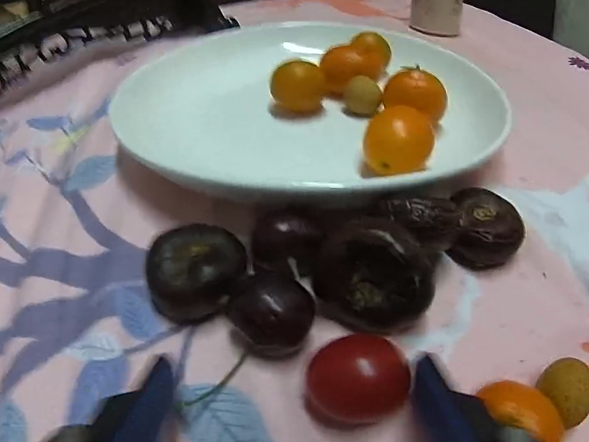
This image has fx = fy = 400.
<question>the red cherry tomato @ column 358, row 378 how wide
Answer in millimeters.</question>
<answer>About 33 millimeters.</answer>
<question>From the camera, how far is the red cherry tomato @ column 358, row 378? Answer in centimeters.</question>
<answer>About 11.1 centimeters.</answer>
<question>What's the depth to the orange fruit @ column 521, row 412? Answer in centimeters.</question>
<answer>About 9.2 centimeters.</answer>
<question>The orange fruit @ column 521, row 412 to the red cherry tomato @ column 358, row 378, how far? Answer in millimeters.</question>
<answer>About 50 millimeters.</answer>
